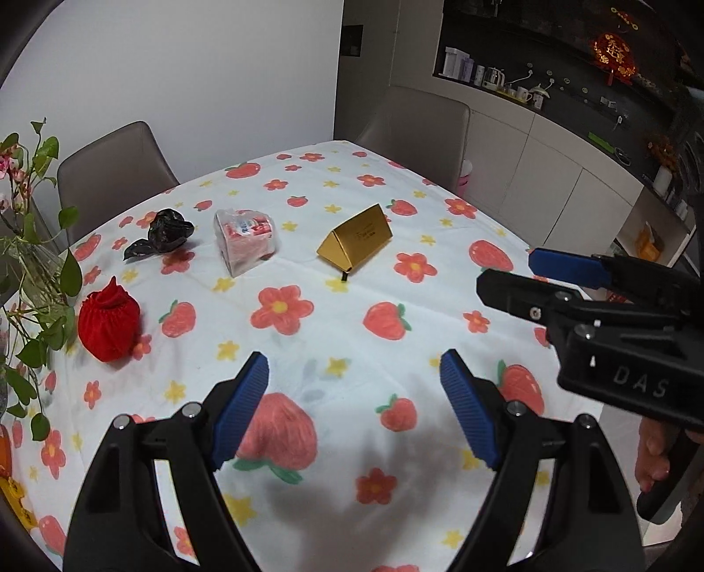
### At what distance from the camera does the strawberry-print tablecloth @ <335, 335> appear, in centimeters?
26.9

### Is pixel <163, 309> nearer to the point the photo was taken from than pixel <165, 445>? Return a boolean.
False

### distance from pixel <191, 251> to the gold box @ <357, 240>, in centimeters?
23.4

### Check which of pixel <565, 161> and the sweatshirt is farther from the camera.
Not in view

